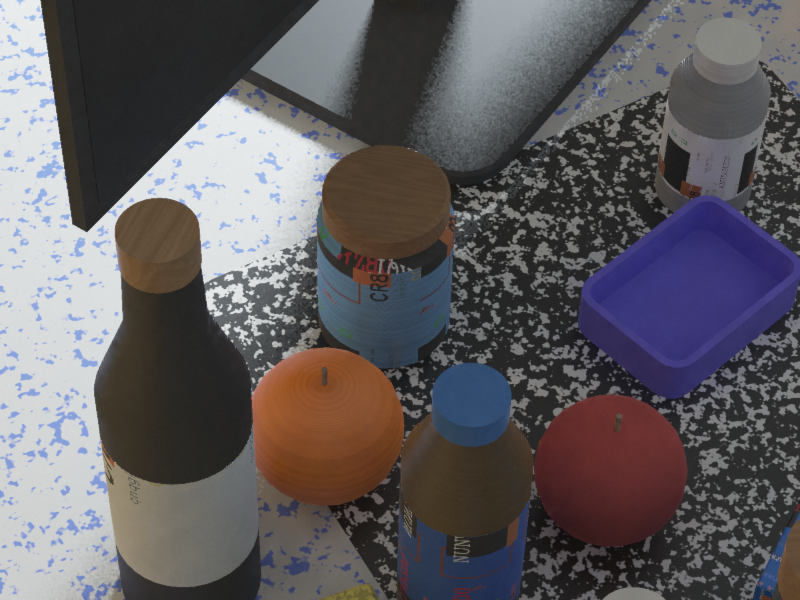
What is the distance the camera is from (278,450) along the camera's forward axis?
39.12 inches

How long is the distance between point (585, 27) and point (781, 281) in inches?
7.16

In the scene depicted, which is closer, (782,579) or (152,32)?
(782,579)

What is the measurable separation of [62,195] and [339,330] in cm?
17.0

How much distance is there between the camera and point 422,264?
3.350 feet

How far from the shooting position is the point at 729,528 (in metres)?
1.029

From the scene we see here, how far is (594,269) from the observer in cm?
111.8

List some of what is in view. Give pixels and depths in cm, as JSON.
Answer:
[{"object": "bottle", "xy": [464, 493], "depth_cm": 90.5}]

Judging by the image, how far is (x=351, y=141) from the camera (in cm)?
116.6

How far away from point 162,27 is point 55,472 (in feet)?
0.690

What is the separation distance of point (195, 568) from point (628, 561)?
0.635 ft

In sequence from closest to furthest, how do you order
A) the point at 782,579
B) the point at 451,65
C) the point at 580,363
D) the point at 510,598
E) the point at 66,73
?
the point at 782,579, the point at 66,73, the point at 510,598, the point at 580,363, the point at 451,65

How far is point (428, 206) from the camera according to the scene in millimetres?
1016

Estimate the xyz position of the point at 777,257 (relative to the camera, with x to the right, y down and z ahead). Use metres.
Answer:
(0.176, -0.020, 1.101)

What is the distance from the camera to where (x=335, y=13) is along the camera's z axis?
1206mm

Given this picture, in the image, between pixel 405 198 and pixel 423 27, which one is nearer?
pixel 405 198

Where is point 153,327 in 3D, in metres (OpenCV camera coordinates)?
(-0.089, 0.010, 0.848)

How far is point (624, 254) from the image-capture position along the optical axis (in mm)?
1093
